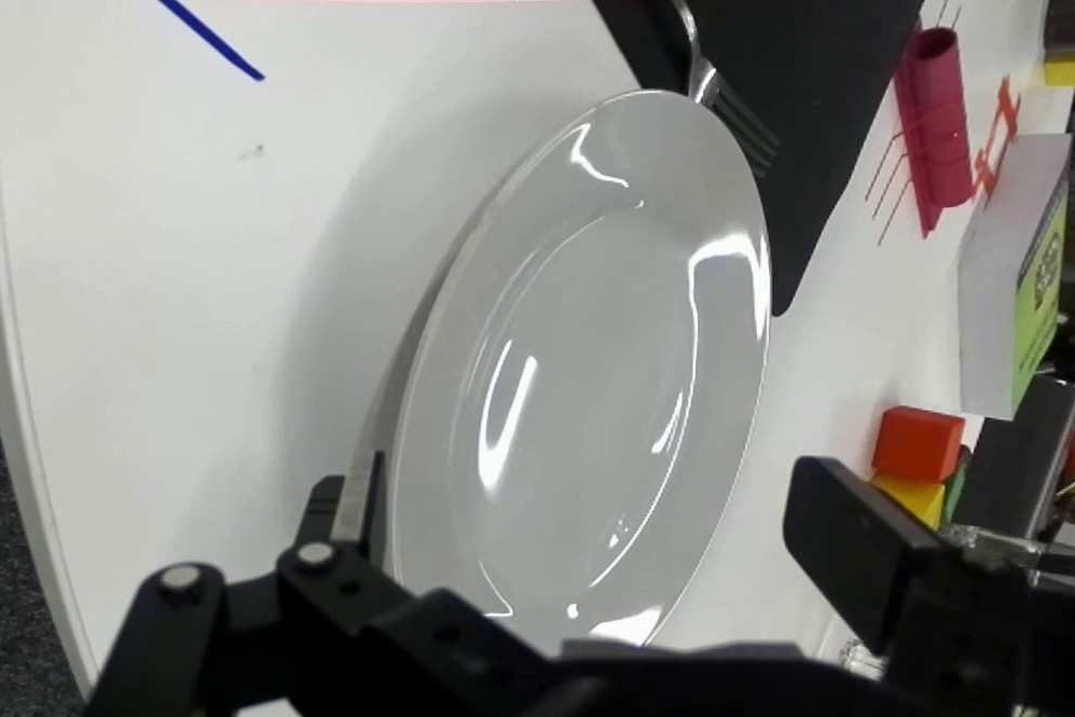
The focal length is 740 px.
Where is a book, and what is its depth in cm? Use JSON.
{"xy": [1005, 281], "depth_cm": 67.9}
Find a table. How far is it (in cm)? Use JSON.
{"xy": [147, 322], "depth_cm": 17.1}
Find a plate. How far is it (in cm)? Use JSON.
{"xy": [591, 376], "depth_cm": 29.0}
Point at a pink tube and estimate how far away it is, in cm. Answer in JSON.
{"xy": [939, 118], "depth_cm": 48.4}
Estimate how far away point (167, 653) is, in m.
0.09
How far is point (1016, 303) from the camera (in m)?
0.69
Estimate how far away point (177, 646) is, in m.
0.09
